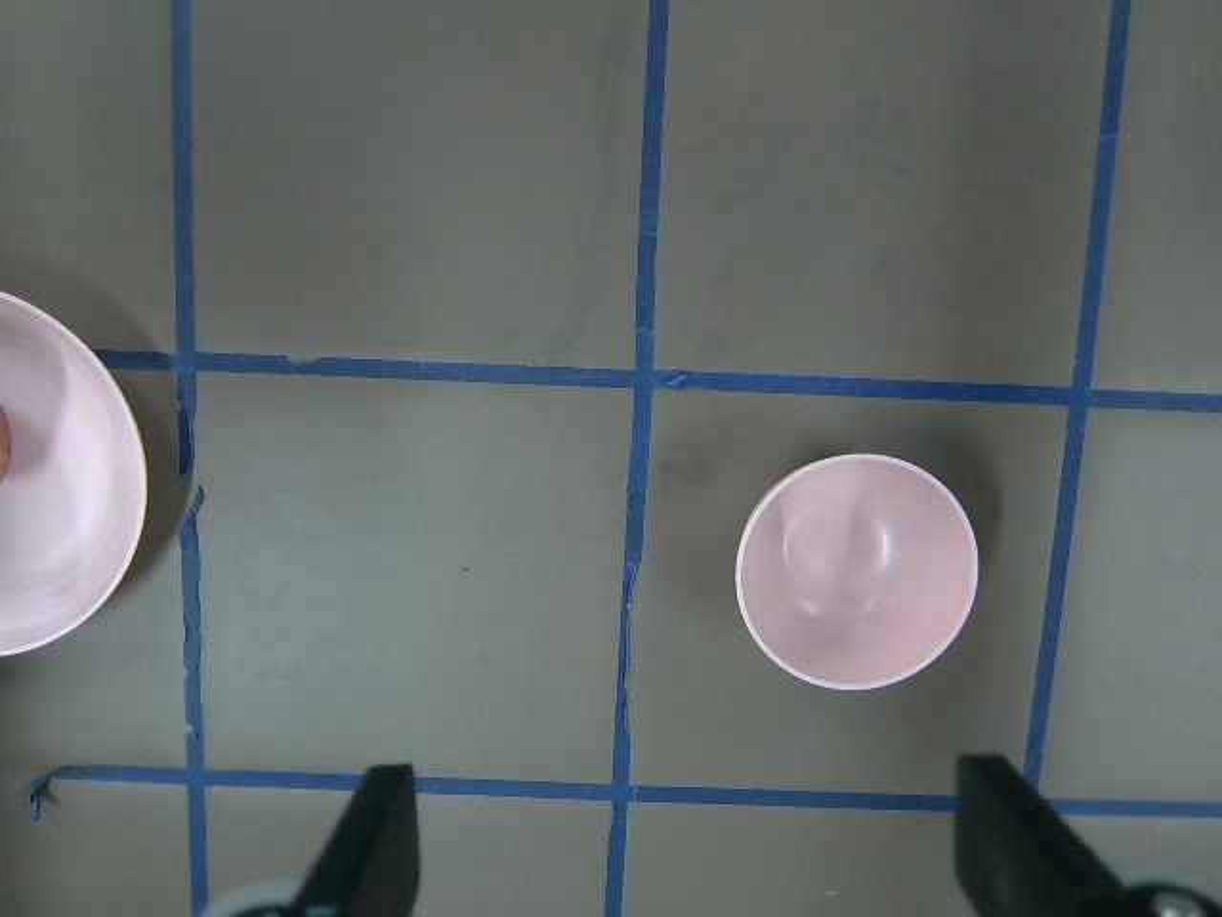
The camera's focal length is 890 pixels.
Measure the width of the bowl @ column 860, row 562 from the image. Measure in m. approx. 0.121 metres
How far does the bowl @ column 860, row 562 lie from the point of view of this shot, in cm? approx. 49.6 centimetres
